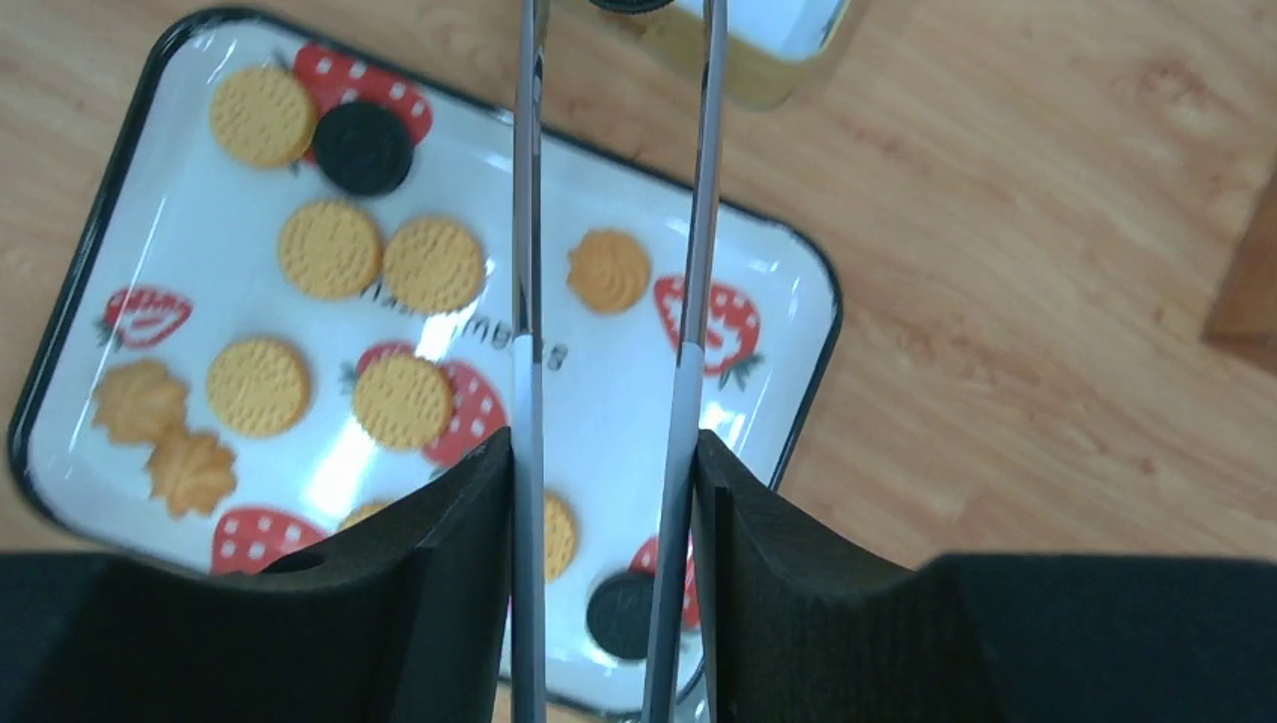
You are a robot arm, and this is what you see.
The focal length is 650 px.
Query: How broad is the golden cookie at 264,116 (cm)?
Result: 5 centimetres
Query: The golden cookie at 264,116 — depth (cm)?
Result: 31 centimetres
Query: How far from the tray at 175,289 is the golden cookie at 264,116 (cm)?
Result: 10 centimetres
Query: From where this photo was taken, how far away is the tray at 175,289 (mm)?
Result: 317 millimetres
